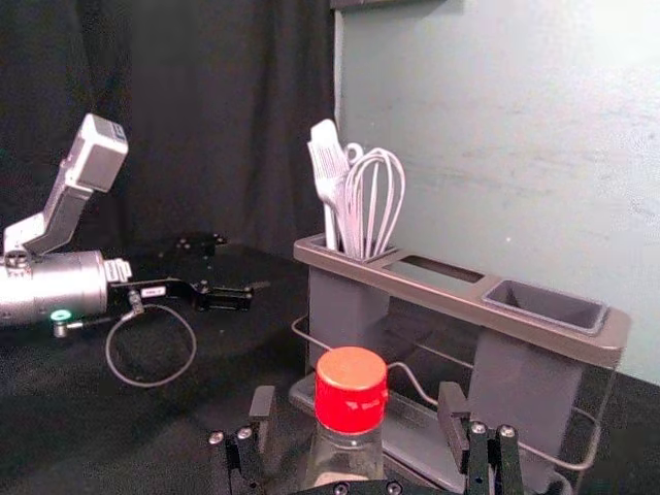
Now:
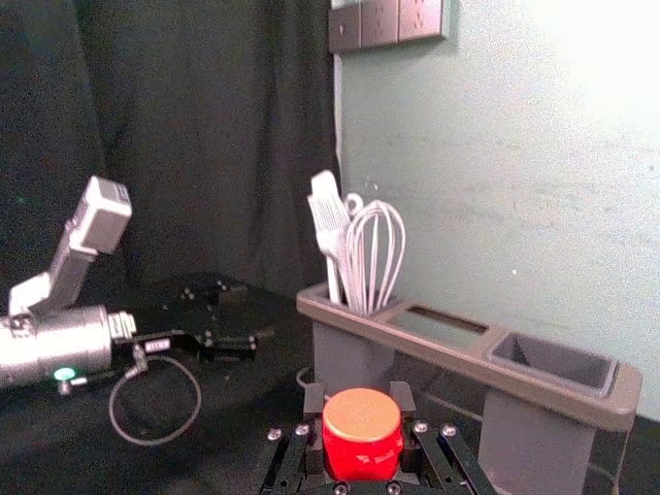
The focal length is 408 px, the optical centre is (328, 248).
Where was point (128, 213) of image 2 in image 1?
[124, 152]
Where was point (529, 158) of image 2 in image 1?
[529, 124]
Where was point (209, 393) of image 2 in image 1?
[204, 343]
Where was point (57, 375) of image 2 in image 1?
[53, 316]
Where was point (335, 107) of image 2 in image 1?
[335, 67]
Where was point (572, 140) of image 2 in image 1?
[574, 106]
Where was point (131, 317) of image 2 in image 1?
[127, 263]
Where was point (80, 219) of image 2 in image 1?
[76, 155]
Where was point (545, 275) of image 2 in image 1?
[537, 243]
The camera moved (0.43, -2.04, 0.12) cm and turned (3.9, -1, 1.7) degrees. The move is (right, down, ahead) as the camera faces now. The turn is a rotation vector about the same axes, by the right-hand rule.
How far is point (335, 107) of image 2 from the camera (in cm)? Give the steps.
In image 1: (335, 67)
Lens distortion: small
Corrected for the turn = (335, 67) rotated by (-3.9, 1, -1.7) degrees = (337, 99)
Parallax in y = 99 − 107 = -8 px, too small to triangulate
Depth ≈ 92.0 cm
